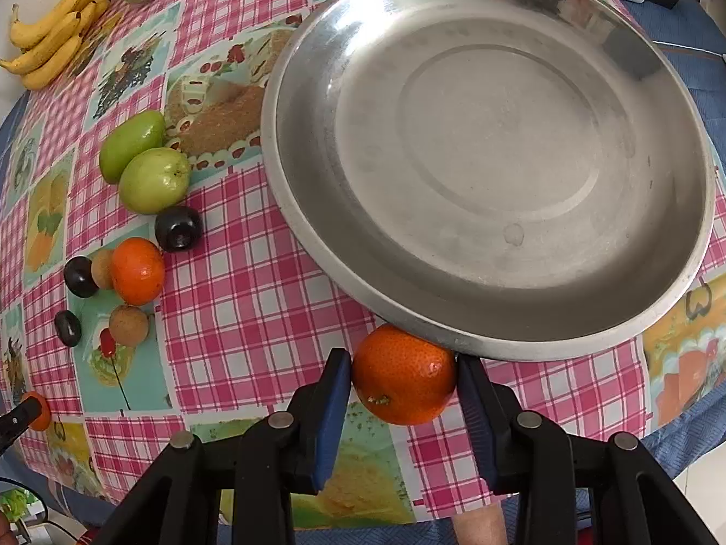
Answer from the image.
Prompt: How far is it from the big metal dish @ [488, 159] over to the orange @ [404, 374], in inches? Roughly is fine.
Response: 4 inches or so.

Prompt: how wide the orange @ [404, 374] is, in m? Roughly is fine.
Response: That'd be about 0.04 meters.

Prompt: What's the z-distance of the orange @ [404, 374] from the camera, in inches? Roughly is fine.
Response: Approximately 4 inches.

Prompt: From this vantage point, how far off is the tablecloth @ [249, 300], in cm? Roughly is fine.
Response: The depth is 15 centimeters.

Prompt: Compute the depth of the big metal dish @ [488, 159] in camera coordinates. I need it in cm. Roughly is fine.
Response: Somewhere near 15 centimeters.

